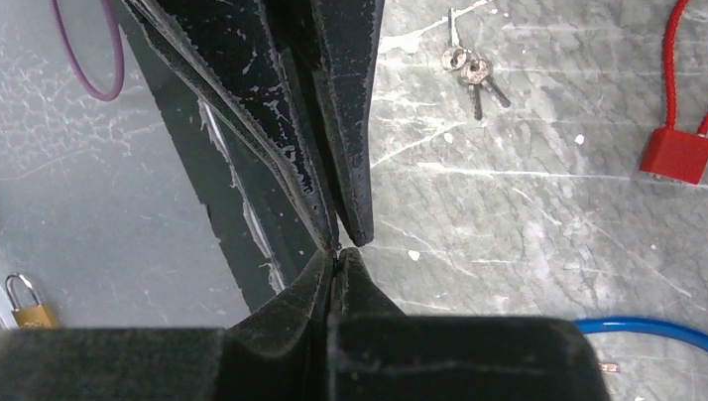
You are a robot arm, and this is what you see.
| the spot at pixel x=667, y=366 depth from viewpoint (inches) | 13 |
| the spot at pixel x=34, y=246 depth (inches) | 21 |
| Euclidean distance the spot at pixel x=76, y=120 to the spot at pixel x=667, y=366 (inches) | 24 |
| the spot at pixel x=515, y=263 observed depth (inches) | 14 |
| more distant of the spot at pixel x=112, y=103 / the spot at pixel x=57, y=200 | spot at pixel x=57, y=200 |
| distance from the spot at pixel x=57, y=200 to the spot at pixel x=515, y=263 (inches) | 20 |
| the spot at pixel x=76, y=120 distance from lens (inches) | 18 |
